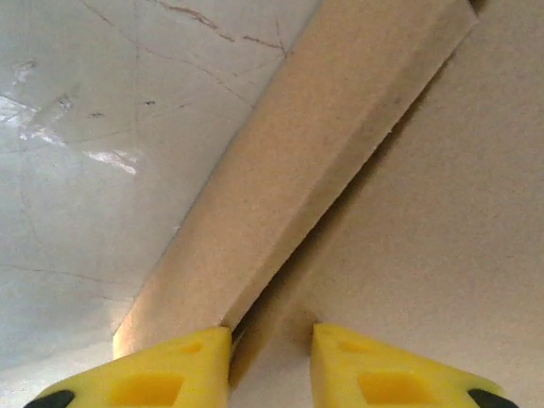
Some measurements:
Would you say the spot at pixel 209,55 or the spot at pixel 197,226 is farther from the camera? the spot at pixel 197,226
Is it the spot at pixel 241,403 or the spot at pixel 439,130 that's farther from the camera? the spot at pixel 241,403
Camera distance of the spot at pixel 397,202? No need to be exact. 82mm
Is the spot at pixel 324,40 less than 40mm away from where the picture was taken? no
